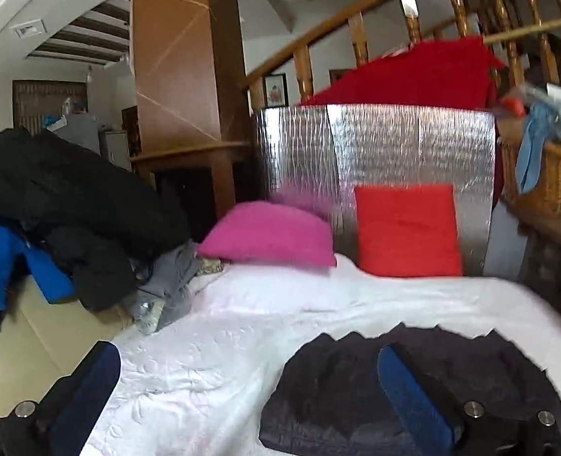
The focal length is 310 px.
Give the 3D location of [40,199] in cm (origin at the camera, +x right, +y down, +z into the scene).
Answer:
(-50.5, -7.4, 50.2)

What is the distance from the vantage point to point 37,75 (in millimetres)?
3051

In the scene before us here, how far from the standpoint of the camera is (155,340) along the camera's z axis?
67.5 cm

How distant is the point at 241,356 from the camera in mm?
596

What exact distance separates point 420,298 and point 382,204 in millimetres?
444

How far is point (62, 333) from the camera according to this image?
21.07 inches

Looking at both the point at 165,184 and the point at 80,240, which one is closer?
the point at 80,240

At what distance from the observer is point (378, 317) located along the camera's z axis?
718mm

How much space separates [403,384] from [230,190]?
1.080 metres

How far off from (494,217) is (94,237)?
1425 mm

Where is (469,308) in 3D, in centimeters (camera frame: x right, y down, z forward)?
(52.3, 20.3, 69.7)

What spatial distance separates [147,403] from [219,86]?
1.051 meters

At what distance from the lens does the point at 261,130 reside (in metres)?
1.225

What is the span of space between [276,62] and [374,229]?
795mm

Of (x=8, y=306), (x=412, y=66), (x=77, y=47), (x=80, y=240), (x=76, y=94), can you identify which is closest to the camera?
(x=8, y=306)

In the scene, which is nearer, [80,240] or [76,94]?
[80,240]

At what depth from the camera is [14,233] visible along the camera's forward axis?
462 mm

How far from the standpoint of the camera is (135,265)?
0.767 meters

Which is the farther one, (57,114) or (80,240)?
(57,114)

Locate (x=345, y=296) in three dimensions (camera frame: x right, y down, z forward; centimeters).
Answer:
(18.2, 18.5, 81.9)

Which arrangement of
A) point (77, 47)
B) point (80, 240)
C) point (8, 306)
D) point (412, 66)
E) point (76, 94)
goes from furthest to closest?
point (76, 94) > point (77, 47) > point (412, 66) > point (80, 240) > point (8, 306)

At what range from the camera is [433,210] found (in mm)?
1050

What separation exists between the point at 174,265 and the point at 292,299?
1.140 ft
